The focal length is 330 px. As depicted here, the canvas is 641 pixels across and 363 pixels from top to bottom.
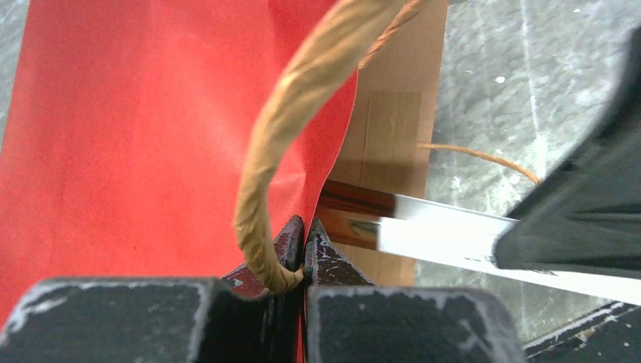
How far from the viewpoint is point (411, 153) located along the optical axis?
248mm

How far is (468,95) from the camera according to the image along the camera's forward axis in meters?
0.306

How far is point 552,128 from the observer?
30.0cm

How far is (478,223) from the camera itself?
16.0cm

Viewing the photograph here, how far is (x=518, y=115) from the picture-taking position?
302 millimetres

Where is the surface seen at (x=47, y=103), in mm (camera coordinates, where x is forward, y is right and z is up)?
(249, -210, 62)

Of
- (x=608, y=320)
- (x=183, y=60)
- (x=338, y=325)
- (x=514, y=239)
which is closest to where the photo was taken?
(x=338, y=325)

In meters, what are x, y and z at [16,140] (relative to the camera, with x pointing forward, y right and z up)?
(0.248, -0.234, 0.033)

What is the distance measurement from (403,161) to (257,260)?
0.646 feet

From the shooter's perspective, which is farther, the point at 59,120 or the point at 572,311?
the point at 572,311

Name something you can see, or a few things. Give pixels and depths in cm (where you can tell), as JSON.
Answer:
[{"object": "red paper", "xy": [136, 113], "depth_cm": 24.9}, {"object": "cord handle", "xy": [261, 189]}]

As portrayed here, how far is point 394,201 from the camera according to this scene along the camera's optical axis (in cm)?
17.5

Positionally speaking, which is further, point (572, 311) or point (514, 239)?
point (572, 311)

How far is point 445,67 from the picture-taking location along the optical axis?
30.9 centimetres

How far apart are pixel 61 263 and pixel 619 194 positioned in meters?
0.343

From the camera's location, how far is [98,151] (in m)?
0.249

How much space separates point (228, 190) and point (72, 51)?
16.6 cm

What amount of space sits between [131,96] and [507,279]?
35.4 cm
